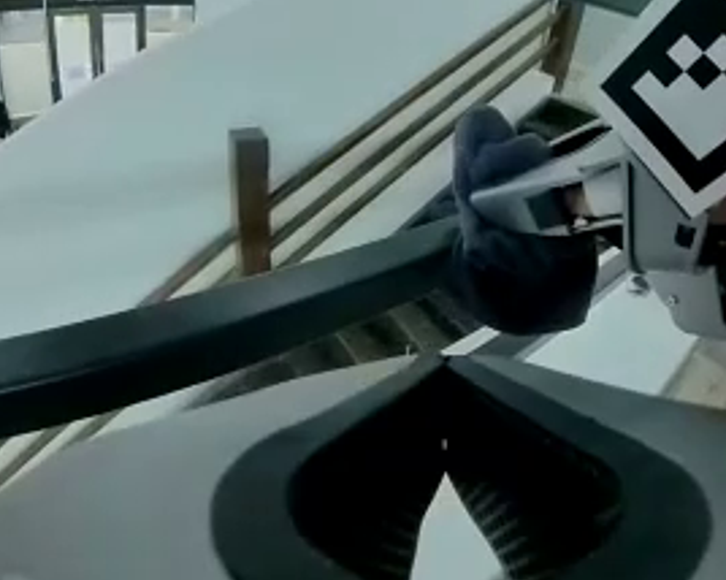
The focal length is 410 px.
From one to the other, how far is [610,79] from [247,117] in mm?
1652

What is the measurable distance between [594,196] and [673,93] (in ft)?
0.233

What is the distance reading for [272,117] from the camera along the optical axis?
1598 mm

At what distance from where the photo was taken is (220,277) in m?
1.949

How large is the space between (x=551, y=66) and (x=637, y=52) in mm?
2632

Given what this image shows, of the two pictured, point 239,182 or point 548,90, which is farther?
point 548,90

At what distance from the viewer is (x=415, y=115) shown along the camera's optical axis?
6.213 ft

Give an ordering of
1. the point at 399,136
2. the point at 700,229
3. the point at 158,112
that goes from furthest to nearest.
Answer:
the point at 399,136 → the point at 158,112 → the point at 700,229

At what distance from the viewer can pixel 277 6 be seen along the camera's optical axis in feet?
4.288

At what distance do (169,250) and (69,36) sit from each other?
6.588 m

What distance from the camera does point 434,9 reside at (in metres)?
1.579

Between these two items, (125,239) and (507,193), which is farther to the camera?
(125,239)

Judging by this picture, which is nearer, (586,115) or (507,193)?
(507,193)

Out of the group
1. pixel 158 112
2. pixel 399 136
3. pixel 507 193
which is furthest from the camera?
pixel 399 136

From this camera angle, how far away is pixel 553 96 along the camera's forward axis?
86.08 inches

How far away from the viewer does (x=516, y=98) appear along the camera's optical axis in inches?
84.71

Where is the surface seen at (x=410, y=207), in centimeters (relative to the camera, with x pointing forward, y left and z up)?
(223.2, -25.5, 44.6)

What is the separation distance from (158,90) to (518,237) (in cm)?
153.9

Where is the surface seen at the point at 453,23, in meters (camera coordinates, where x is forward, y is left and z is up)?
(1.667, -0.414, 1.276)

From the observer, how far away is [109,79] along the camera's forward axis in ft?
4.048

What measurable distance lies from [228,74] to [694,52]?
162.7 centimetres

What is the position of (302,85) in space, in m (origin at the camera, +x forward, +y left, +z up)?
(1.560, 0.277, 0.821)

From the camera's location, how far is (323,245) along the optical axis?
211.0 cm
